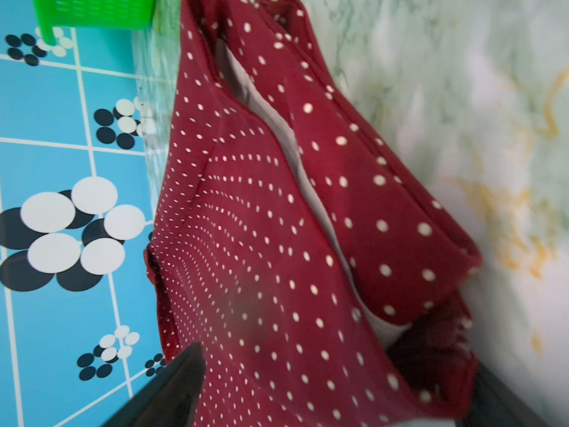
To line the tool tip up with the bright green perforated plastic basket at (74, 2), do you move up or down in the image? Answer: up
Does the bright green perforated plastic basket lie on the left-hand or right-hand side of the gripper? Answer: left
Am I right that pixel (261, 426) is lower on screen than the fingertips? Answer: yes
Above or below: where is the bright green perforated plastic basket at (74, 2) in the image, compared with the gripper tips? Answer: above
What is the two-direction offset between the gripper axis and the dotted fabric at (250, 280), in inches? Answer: left: 1.6, then down: 1.0
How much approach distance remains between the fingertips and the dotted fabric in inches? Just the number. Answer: 2.7
